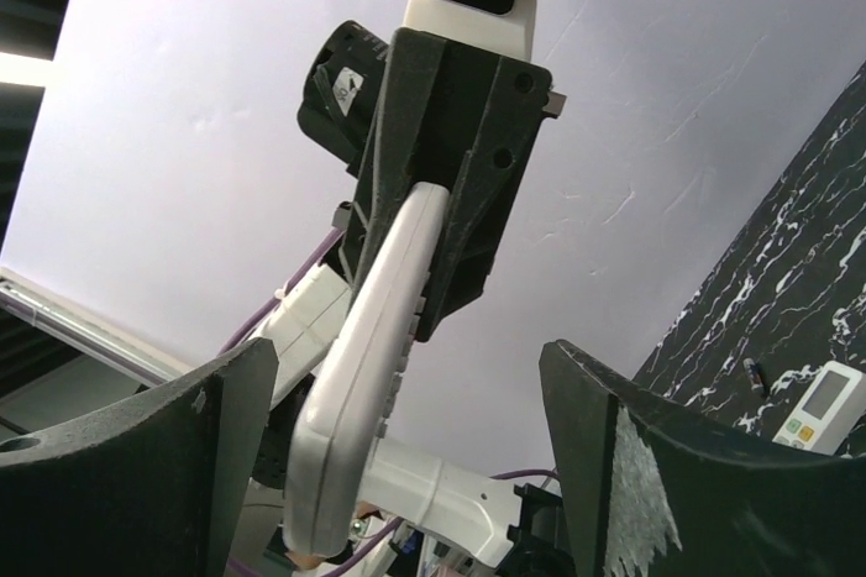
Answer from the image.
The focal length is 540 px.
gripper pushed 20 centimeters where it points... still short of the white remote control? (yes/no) no
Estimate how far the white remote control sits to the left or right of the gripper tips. 31.1 centimeters right
